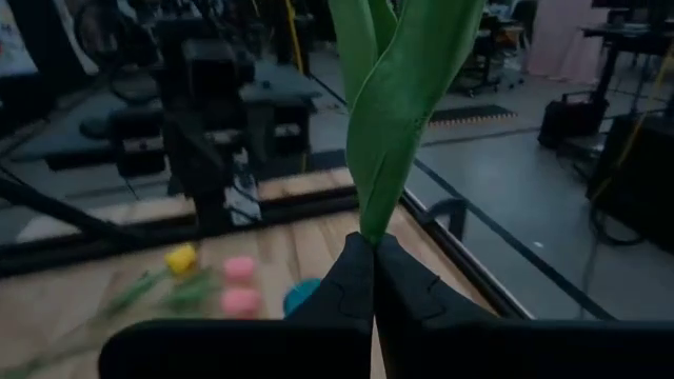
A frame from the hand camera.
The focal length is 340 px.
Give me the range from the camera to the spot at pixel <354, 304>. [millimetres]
I'd estimate 63 millimetres.
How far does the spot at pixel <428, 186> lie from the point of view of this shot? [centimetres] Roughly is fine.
Somewhere near 237 centimetres.
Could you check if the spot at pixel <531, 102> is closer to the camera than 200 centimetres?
No
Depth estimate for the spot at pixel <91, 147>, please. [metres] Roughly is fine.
Depth: 0.84 metres.
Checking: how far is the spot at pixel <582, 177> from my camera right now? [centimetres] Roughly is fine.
It's about 241 centimetres away.
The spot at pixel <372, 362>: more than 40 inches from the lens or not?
No
